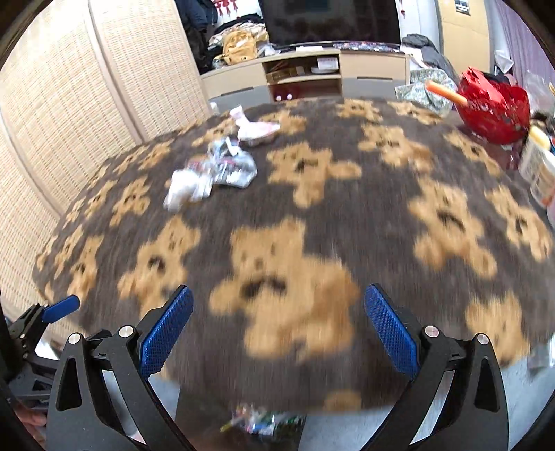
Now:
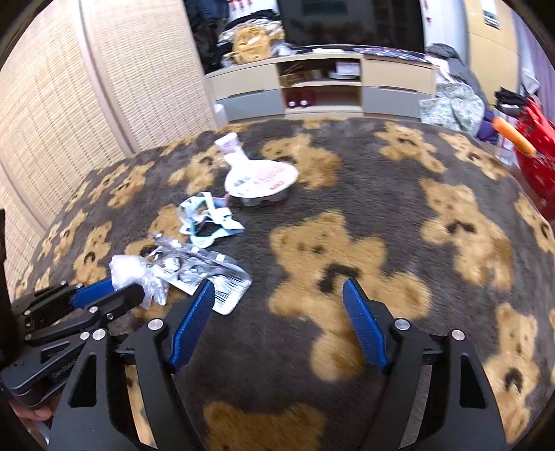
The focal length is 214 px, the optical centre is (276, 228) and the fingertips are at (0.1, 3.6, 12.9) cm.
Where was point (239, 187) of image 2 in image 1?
[246, 135]
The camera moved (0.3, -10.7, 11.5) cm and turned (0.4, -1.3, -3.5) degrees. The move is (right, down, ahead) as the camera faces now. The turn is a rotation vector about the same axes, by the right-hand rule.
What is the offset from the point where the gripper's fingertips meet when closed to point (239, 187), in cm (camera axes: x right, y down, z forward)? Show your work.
In image 1: (246, 135)
Lens distortion: too large to triangulate
Estimated depth ≈ 19.9 cm
Right of the camera ≈ -3.6 cm
Down from the camera ≈ -3.9 cm
Offset = (right, down, depth) - fingertips = (-3.6, -3.9, 19.9) - (0.1, 3.6, 12.9) = (-3.7, -7.5, 7.0) cm
Between the fingers? no
